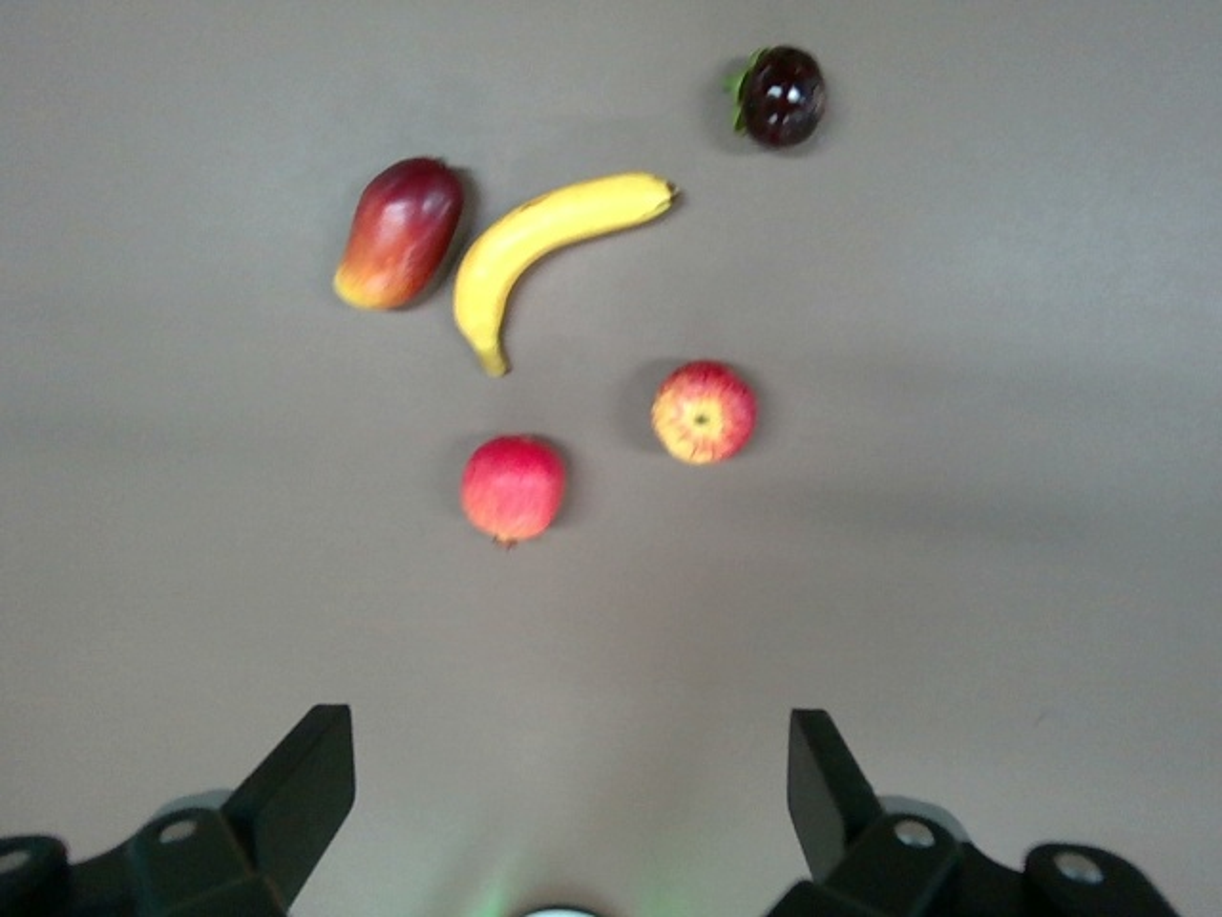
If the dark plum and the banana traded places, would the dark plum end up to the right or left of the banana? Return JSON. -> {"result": "left"}
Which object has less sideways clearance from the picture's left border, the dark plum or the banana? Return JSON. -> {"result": "the banana"}
